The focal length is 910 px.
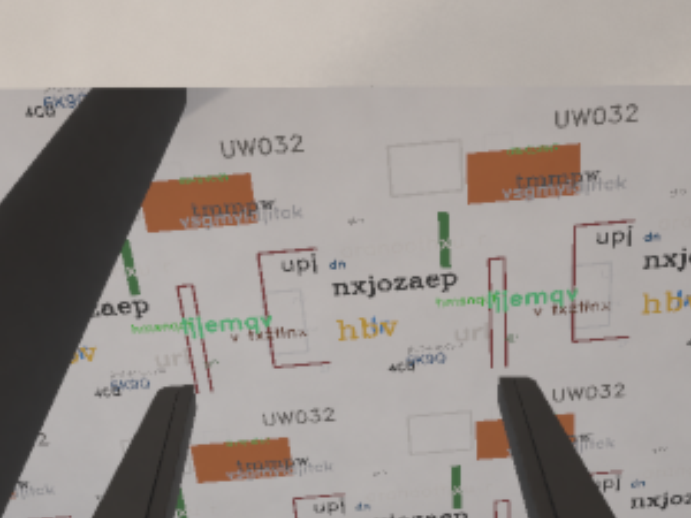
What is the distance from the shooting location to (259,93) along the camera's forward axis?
37.76 inches

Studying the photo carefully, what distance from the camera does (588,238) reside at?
1.046 m

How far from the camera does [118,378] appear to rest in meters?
1.123

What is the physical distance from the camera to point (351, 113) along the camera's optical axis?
972 mm

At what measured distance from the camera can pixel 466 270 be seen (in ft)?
3.486

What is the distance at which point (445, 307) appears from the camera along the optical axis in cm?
108.5

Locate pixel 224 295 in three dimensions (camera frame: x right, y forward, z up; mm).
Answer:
(-141, 1072, -42)

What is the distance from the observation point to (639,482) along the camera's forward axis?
121.4 cm

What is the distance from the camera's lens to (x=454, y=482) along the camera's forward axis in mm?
1208

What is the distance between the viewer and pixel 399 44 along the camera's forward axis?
0.963 feet
